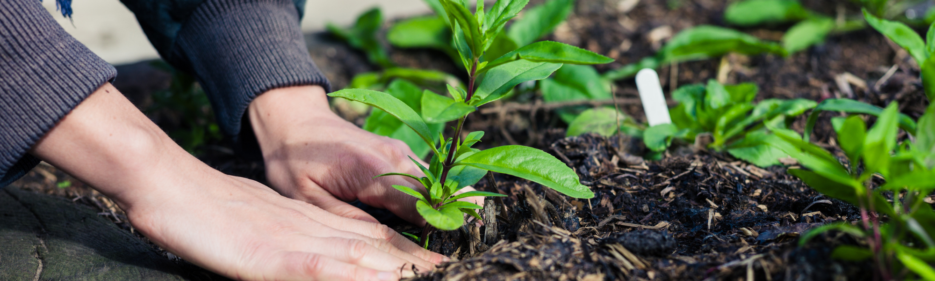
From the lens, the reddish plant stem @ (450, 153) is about 30 cm away.
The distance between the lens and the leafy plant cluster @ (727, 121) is 44 cm.
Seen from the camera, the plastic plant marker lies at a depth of 49 cm.
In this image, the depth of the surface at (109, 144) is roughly 30 cm.
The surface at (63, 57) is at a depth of 30 cm.
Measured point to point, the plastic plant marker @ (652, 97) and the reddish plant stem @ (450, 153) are 25 cm apart.
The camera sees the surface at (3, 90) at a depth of 29 cm.
